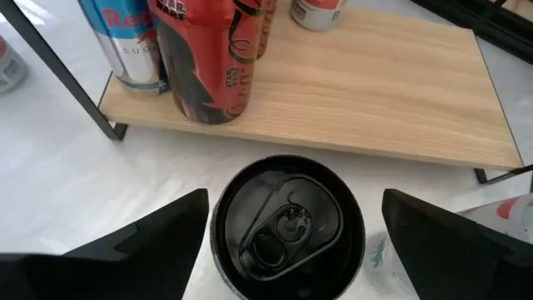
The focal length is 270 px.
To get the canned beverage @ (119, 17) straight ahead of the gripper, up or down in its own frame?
Move up.

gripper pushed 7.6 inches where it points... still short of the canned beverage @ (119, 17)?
no

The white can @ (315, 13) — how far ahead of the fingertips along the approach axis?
21 centimetres.

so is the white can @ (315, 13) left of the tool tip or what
no

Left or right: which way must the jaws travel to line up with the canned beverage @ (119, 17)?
It's left for the canned beverage @ (119, 17).

